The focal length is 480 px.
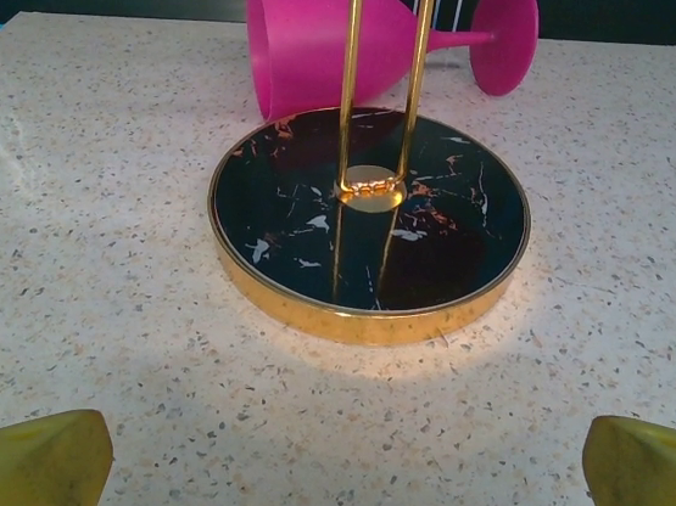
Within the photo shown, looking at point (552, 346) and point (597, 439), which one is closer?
point (597, 439)

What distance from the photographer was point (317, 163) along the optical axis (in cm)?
24.5

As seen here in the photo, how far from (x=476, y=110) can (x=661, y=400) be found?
219 mm

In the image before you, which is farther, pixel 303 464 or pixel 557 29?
pixel 557 29

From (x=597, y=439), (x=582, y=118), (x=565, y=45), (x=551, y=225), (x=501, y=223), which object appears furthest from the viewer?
(x=565, y=45)

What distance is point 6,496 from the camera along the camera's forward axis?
6.7 cm

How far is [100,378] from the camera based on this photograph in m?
0.180

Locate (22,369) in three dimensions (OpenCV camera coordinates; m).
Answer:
(-0.122, 0.045, 0.181)

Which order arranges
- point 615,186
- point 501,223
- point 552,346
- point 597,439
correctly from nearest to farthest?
point 597,439 → point 552,346 → point 501,223 → point 615,186

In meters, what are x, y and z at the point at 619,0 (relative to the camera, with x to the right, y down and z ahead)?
(0.239, -0.214, 0.404)

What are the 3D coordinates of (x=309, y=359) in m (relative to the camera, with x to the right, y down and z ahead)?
(-0.011, 0.043, 0.190)

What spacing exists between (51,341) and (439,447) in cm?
15.8

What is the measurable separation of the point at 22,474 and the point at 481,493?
0.454ft

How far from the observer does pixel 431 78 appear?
359 millimetres

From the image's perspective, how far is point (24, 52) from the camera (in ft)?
1.187

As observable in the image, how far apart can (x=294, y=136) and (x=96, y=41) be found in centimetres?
23.0

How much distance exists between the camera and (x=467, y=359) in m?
0.193

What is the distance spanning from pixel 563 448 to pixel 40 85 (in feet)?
1.243

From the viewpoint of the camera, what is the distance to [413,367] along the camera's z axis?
18.9 centimetres

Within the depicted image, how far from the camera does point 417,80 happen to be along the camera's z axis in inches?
7.78

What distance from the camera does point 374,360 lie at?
0.626ft

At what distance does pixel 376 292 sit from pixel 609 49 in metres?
0.368

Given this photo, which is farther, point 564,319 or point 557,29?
point 557,29
